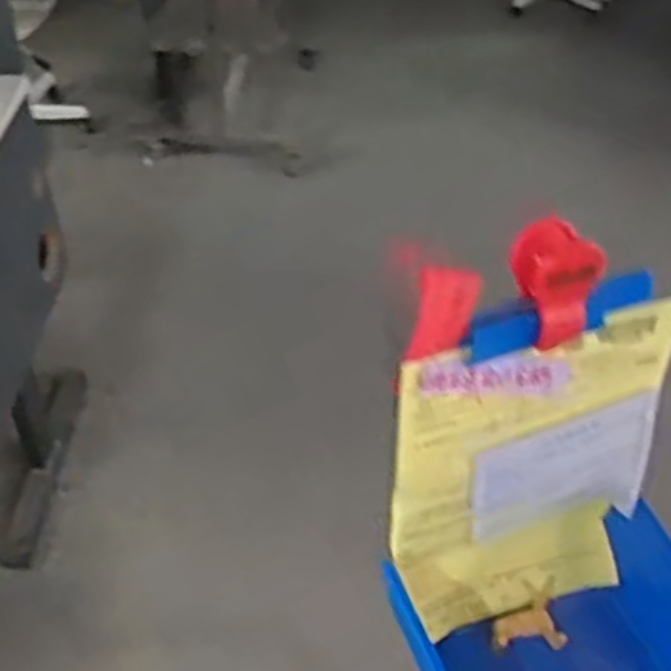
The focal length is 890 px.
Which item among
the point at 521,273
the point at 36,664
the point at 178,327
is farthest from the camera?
the point at 178,327

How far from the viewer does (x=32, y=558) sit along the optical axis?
1.820m

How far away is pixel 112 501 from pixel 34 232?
608 mm

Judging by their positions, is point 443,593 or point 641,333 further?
point 443,593

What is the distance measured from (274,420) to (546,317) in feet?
5.488

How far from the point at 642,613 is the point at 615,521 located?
0.180 ft

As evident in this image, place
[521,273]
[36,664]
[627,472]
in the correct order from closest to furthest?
[521,273], [627,472], [36,664]

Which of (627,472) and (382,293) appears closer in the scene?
(627,472)

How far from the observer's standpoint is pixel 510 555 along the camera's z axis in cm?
54.6

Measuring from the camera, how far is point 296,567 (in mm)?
1944

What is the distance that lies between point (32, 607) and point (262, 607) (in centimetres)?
49.6

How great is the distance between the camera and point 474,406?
0.438 metres

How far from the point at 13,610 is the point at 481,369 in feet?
5.508

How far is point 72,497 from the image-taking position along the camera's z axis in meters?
1.885

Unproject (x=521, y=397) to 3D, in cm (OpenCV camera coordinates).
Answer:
(8.8, 3.0, 43.9)

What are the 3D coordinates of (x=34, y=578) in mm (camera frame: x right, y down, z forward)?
(-643, 521, 1826)

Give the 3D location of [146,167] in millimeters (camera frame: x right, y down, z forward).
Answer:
(-616, -542, 2846)

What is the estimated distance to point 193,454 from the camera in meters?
1.998

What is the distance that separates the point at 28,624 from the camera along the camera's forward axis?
1823 millimetres

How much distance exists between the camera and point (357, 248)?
6.789ft

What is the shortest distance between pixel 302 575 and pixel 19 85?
116.9 cm

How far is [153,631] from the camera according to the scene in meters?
1.879

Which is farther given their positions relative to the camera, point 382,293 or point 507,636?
point 382,293
